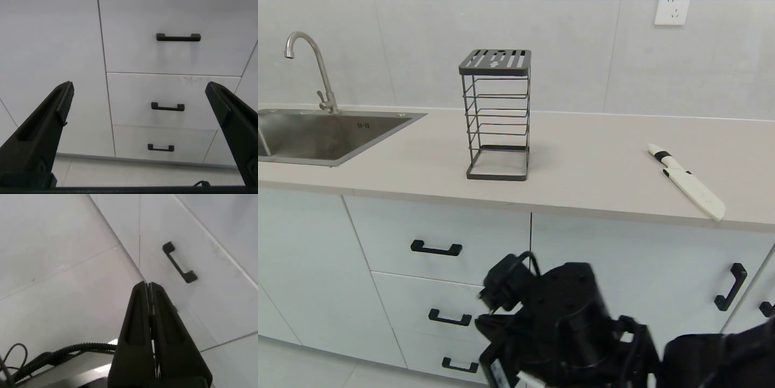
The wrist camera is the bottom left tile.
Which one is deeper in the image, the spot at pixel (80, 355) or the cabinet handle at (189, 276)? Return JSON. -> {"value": "spot at pixel (80, 355)"}
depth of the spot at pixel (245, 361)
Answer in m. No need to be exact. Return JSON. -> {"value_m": 0.39}
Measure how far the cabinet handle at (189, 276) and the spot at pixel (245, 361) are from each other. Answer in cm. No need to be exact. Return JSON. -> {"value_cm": 22}
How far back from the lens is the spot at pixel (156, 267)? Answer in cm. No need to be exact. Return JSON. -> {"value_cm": 65}
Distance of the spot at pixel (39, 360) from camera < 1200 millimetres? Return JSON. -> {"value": true}
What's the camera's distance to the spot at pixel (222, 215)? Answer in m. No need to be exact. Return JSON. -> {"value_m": 0.26}
